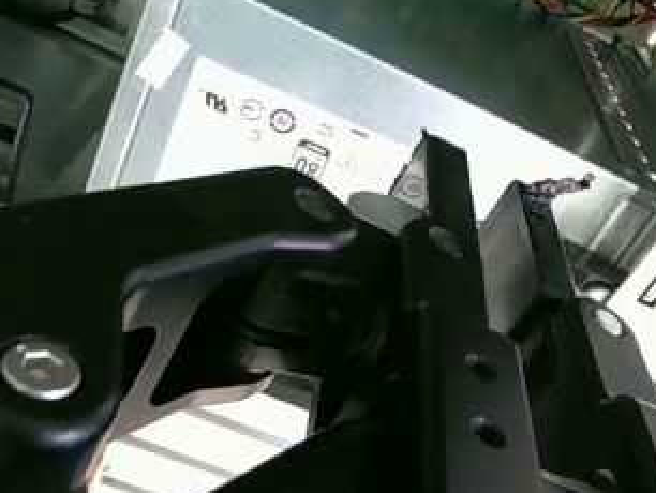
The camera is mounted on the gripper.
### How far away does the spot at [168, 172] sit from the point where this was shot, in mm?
231 mm

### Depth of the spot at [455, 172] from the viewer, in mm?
140 mm

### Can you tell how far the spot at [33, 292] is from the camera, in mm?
80 mm

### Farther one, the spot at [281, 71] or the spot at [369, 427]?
the spot at [281, 71]

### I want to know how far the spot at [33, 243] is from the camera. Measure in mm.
86 mm

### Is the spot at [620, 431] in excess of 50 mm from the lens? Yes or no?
yes

